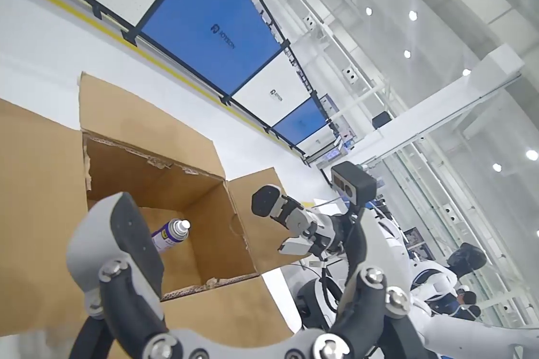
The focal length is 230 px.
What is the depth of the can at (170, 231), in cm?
42.2
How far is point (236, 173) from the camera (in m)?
2.50
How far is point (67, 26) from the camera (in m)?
1.43
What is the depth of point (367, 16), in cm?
536.6
